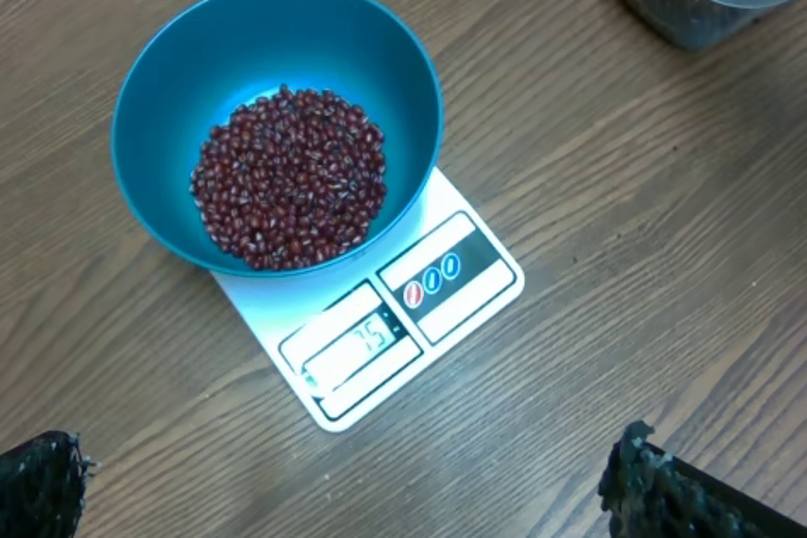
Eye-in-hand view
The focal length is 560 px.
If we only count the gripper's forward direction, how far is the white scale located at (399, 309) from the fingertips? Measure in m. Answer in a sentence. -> Depth-wise, along the approach, the white scale located at (399, 309) lies in front of the fingers by 0.216 m.
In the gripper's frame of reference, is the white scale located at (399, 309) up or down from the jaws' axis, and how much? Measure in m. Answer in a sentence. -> The TCP, moving up or down in the gripper frame to center on the white scale located at (399, 309), needs to go 0.095 m down.
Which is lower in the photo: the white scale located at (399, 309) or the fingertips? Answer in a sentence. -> The fingertips are lower in the photo.
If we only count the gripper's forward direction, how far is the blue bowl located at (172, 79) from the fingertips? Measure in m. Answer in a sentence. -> Depth-wise, along the approach, the blue bowl located at (172, 79) lies in front of the fingers by 0.256 m.
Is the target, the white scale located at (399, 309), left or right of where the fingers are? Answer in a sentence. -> In this image, the white scale located at (399, 309) sits on the gripper's right.
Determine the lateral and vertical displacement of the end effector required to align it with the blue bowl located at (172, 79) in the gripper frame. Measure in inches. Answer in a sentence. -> The in-plane displacement from the gripper axis to the blue bowl located at (172, 79) amounts to 4.0 in to the left and 1.2 in up.
